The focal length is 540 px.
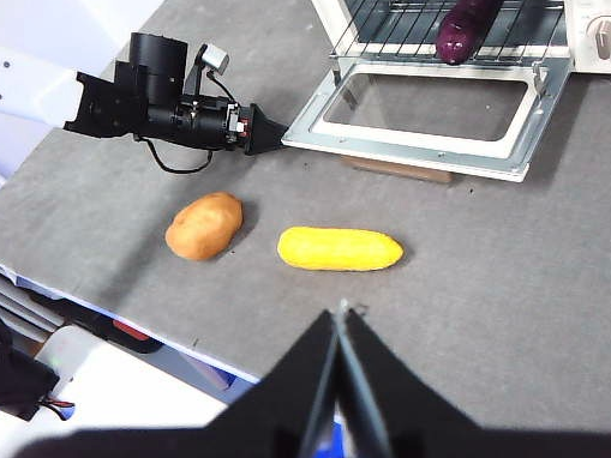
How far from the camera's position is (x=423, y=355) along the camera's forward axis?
0.472 metres

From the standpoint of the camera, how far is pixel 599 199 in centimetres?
48.1

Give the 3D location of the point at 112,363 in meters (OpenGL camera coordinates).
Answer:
(-0.212, -0.149, -0.619)

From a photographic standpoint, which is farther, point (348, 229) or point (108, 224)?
point (108, 224)

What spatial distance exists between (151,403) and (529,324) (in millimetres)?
378

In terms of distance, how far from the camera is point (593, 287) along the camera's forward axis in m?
0.440

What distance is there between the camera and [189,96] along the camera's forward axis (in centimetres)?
62.5

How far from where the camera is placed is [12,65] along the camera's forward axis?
52.9cm

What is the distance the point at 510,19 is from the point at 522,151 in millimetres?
210

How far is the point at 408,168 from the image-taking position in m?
0.593

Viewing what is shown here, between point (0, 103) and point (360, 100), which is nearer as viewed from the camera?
point (0, 103)

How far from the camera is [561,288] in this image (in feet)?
1.480

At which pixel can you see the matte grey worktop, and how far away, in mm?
[571, 257], 461 mm

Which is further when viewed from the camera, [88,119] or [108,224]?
[108,224]

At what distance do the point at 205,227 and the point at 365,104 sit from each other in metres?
0.255

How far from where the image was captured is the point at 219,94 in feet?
2.735

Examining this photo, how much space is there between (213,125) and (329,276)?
0.222 m

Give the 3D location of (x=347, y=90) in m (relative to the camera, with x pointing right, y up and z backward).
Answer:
(0.054, 0.177, -0.684)
